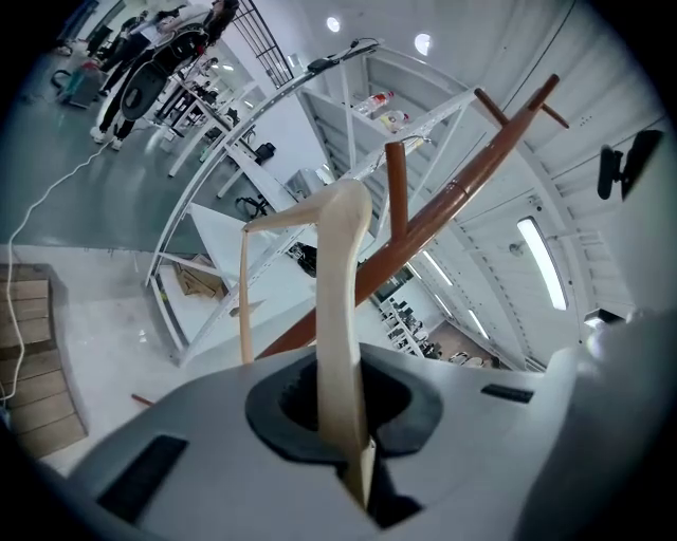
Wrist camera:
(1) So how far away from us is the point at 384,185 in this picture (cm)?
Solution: 75.6 centimetres
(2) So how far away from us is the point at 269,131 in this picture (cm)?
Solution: 346.9 centimetres
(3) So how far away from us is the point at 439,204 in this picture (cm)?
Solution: 14.6 centimetres
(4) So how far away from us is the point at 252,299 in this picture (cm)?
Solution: 61.4 centimetres
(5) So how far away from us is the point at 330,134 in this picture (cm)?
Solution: 75.7 centimetres
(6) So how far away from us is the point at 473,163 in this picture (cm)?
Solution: 13.6 centimetres
